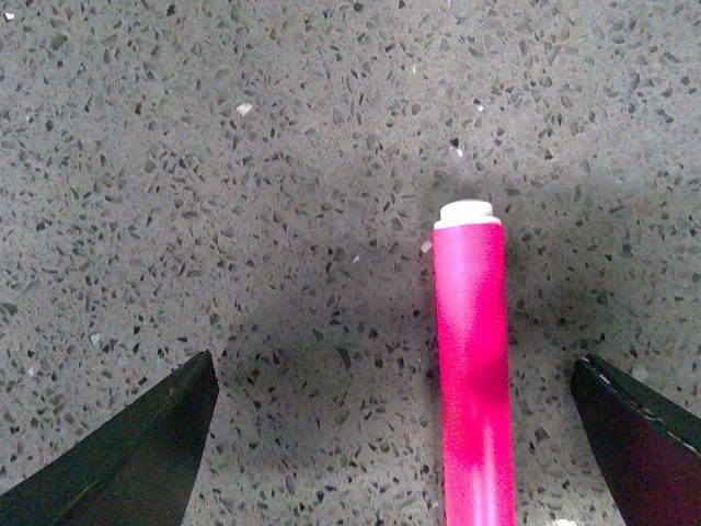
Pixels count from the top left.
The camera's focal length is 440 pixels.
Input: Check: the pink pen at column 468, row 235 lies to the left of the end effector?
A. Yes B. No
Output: B.
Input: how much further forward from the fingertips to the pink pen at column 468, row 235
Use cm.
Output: 0.7 cm
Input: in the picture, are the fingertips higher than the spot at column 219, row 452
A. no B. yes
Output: B.
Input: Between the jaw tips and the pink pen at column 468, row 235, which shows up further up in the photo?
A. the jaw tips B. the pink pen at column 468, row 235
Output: B.
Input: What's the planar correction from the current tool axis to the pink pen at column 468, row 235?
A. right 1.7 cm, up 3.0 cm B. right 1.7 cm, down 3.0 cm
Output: A.
